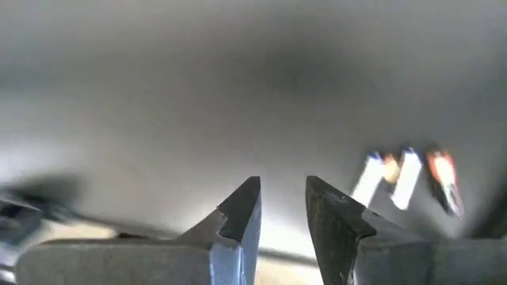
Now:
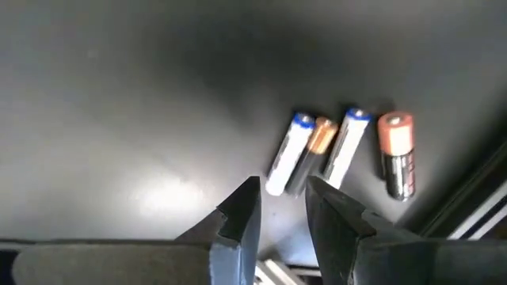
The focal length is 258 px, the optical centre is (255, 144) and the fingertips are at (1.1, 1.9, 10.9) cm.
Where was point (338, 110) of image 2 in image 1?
[398, 148]
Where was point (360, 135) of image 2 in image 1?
[416, 167]
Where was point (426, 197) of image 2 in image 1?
[478, 217]
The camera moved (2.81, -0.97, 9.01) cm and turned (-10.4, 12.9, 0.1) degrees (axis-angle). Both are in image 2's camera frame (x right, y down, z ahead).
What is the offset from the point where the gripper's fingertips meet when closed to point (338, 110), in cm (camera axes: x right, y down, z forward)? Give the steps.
Match in image 1: (398, 148)
Lens distortion: small
Corrected for the turn = (398, 148) rotated by (10.4, -12.9, -0.1) degrees = (331, 102)
Parallax in y = 102 - 110 = -8 px, too small to triangulate
Estimated depth ≈ 11.7 cm
Right of the camera = (x - centre x) * depth / focal length = (338 - 255) * 11.7 / 258 = 3.8 cm
Down from the camera = (y - centre y) * depth / focal length = (110 - 144) * 11.7 / 258 = -1.5 cm
From the fingertips = (right, down, depth) - fingertips = (3.8, -1.5, 11.7) - (1.1, 1.9, 10.9) = (2.7, -3.4, 0.8) cm
If I closed now, would that point be between the fingertips? no
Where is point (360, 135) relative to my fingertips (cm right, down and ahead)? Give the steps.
Match in image 1: (416, 167)
Lens distortion: too large to triangulate
Estimated depth ≈ 11.0 cm
Right of the camera = (x - centre x) * depth / focal length = (360 - 255) * 11.0 / 258 = 4.5 cm
Down from the camera = (y - centre y) * depth / focal length = (135 - 144) * 11.0 / 258 = -0.4 cm
From the fingertips = (right, down, depth) - fingertips = (4.5, -0.4, 11.0) - (1.1, 1.9, 10.9) = (3.4, -2.3, 0.1) cm
If I closed now, would that point be between the fingertips? no
